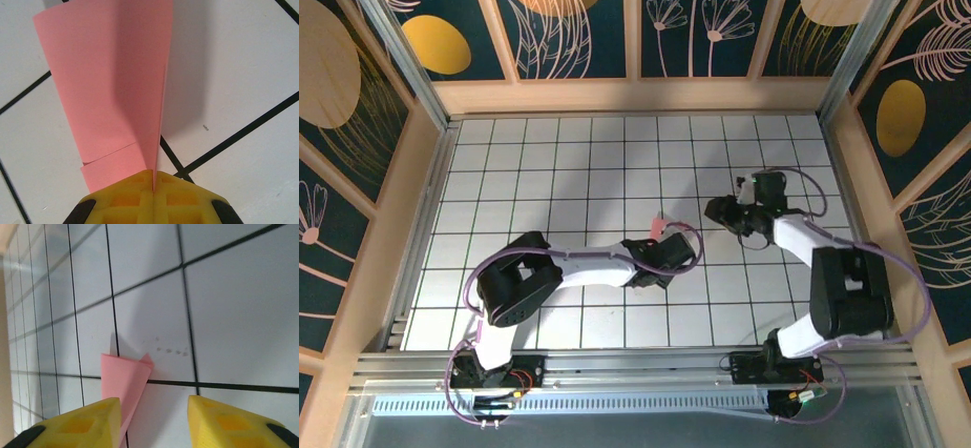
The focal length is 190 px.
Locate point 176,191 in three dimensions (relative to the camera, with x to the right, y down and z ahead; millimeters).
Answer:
(11, 31, 73)

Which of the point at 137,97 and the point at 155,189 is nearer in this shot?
the point at 155,189

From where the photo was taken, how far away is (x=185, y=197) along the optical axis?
0.237ft

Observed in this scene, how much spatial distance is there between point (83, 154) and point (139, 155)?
0.115ft

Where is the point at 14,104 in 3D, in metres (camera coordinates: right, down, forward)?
(-0.092, -0.006, 0.126)

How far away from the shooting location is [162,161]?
106 mm

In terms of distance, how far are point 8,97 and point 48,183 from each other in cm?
6.5

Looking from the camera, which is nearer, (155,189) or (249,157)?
(155,189)

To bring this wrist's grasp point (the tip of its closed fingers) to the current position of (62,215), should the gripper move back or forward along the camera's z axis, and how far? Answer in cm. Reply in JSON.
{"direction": "forward", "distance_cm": 2.0}

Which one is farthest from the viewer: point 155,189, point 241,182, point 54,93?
point 54,93

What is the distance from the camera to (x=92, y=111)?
11.3 centimetres

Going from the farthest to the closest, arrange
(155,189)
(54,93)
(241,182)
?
1. (54,93)
2. (241,182)
3. (155,189)

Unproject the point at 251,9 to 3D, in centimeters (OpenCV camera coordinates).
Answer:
(5.9, -6.0, 10.5)

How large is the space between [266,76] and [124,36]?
0.085 meters

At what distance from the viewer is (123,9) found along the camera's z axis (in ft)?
0.378

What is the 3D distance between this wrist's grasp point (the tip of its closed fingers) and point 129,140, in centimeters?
2.6

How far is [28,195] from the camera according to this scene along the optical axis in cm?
11.8

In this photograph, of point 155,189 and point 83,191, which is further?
point 83,191

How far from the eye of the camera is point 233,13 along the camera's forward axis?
10.6 centimetres

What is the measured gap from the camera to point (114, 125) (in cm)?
11.0

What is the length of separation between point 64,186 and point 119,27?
10.5 cm

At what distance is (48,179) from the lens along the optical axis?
0.117m

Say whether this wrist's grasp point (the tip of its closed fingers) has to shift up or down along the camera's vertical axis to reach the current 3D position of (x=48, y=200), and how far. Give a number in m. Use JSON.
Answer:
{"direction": "down", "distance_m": 0.021}

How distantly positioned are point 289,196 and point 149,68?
101 millimetres

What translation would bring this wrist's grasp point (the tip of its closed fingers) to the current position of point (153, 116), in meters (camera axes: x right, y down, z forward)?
(0.001, -0.032, 0.014)

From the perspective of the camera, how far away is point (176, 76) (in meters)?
0.109

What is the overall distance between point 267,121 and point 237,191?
1.63 inches
